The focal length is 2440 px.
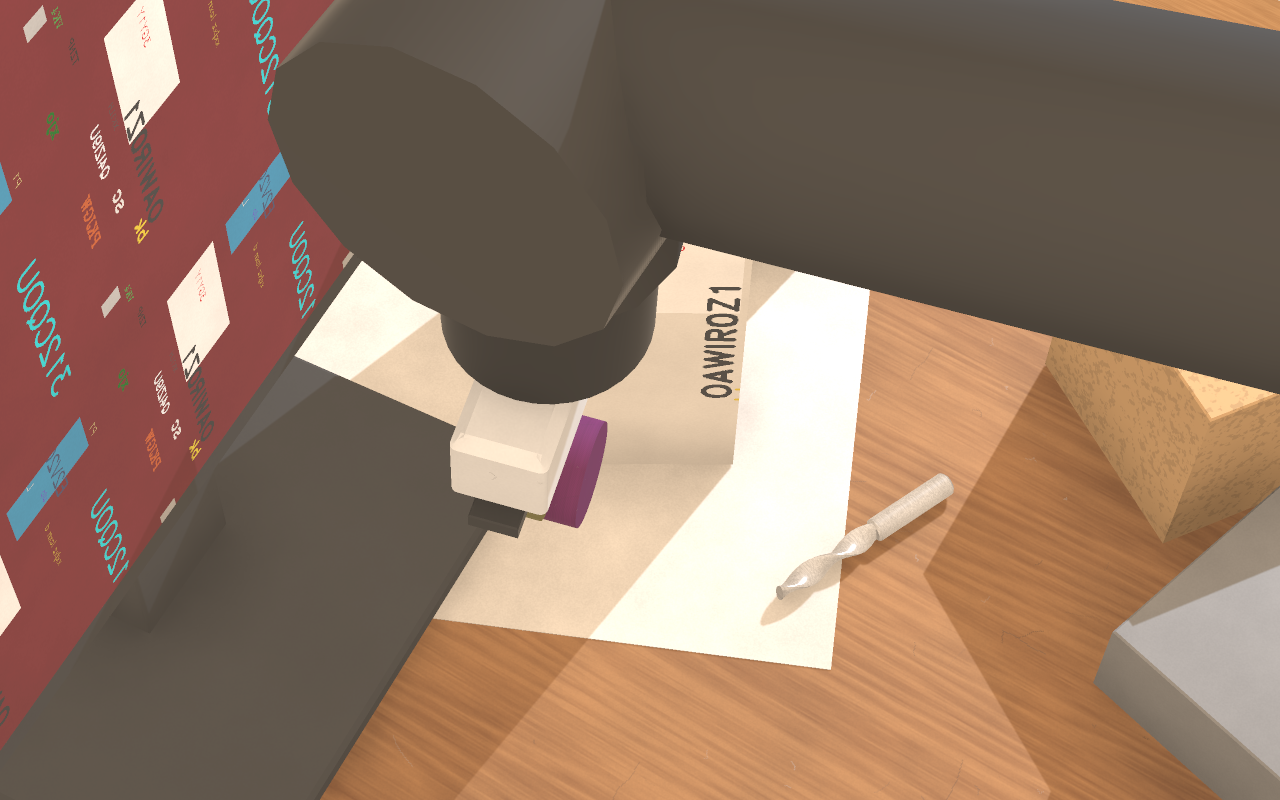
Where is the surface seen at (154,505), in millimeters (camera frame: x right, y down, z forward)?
(-172, 37, 864)

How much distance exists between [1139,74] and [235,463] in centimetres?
53.2

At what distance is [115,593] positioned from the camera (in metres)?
0.864

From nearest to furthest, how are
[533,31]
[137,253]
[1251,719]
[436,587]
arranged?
[533,31], [137,253], [1251,719], [436,587]

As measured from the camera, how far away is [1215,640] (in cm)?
90.3

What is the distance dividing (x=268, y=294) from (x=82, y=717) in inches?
6.93

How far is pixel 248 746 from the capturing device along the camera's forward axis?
2.976ft

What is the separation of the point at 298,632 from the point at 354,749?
0.167 feet

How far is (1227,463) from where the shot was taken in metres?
0.939

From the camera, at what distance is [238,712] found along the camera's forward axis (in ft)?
3.002

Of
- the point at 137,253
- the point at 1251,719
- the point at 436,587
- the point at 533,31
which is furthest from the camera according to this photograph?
the point at 436,587

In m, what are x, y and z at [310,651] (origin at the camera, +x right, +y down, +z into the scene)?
(-0.126, 0.096, 0.930)

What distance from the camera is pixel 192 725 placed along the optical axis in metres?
0.912

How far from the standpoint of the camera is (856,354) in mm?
1024

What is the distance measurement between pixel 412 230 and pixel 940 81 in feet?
0.497

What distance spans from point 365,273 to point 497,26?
0.479m

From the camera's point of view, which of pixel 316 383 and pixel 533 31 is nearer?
pixel 533 31

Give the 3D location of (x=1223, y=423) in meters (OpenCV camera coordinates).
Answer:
(0.217, 0.009, 0.907)

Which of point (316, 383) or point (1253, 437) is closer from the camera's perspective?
point (1253, 437)

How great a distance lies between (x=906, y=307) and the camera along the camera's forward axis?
1.038 m

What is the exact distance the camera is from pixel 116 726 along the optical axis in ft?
2.988

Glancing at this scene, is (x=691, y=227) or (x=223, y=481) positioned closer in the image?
(x=691, y=227)

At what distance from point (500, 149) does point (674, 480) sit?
42.4 cm
